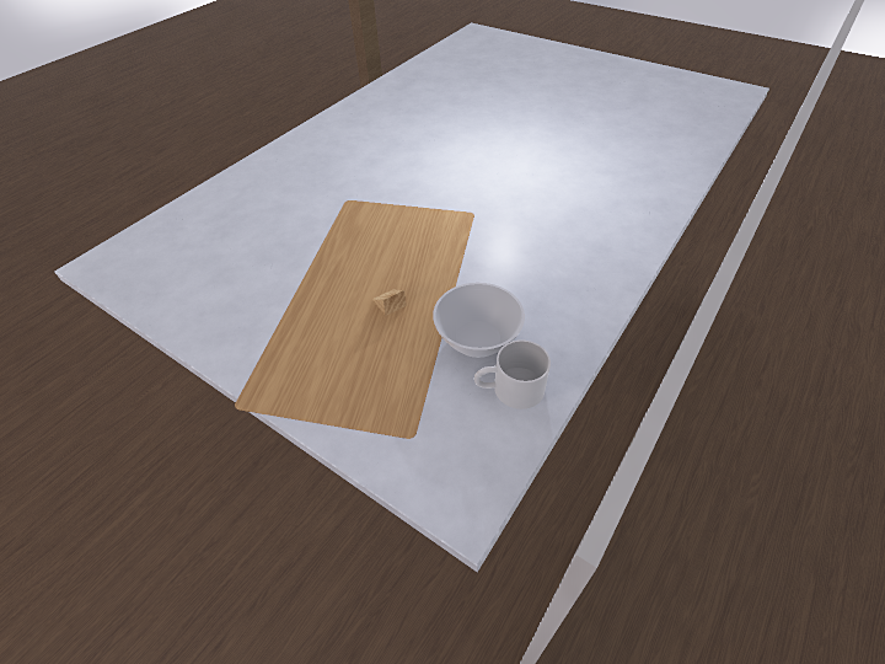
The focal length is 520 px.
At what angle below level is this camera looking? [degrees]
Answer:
49°
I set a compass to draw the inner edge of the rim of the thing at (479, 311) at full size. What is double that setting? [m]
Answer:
0.151 metres
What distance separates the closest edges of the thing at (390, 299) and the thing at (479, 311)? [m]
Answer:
0.086 metres
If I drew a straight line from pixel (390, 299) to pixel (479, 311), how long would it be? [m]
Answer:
0.171 metres
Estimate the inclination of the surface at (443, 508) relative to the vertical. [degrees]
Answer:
90°
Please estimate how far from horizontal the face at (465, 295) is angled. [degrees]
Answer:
66°
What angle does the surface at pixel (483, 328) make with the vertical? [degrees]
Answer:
89°
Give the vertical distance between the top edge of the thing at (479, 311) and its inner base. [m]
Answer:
0.064 metres
